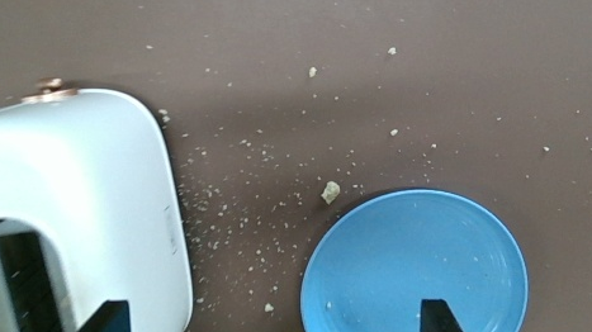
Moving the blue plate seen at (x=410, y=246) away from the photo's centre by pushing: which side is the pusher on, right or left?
left
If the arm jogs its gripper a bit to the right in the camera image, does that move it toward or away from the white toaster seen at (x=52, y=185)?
away from
